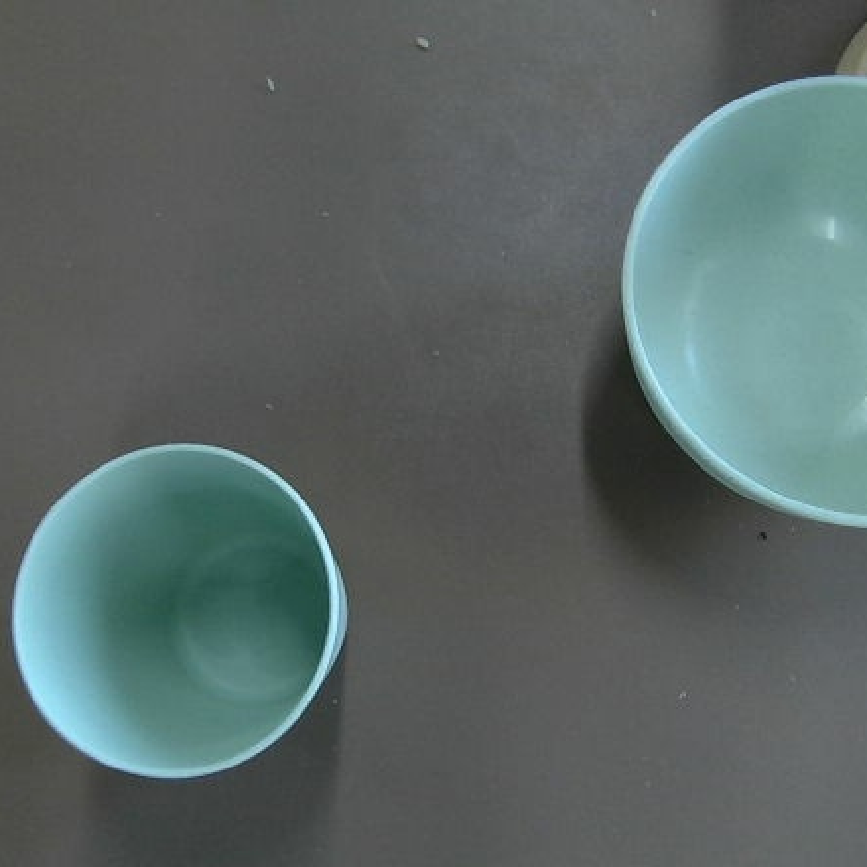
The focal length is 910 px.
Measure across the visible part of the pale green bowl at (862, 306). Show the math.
Actual size ≈ 13.3 cm
Opposite edges: (861, 79), (861, 525)
Size in the image = 525 − 79 = 446 px
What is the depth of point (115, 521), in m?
0.241
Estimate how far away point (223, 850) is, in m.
0.282
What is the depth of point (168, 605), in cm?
29.0
